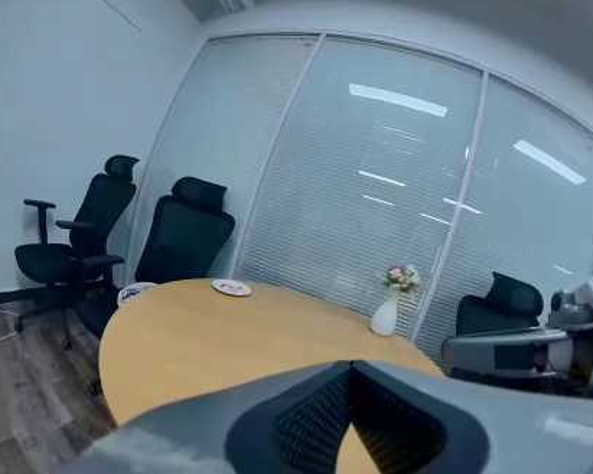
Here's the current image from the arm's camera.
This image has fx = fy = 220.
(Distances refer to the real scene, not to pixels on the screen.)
how far away is point [222, 379] from point [443, 273]
Round it.
about 1.04 m

Verify: point [290, 179] has smaller depth from the camera than point [384, 237]. Yes or no?
no

Estimate, in the real 3D scene, the distance from point [384, 237] to point [290, 179]. Round it.
about 0.61 m

Estimate the distance from the camera to point [414, 183]. Round it.
about 0.99 m

Depth reading at point [443, 273]? Round it.
about 0.92 m

Looking at this photo, what's the depth of point [466, 182]? Round it.
about 0.88 m

I'm checking: point [222, 379] further than 0.74 m from the camera? Yes or no?
no

What distance is there between point [237, 101] and point [414, 183]? Round it.
about 1.25 m

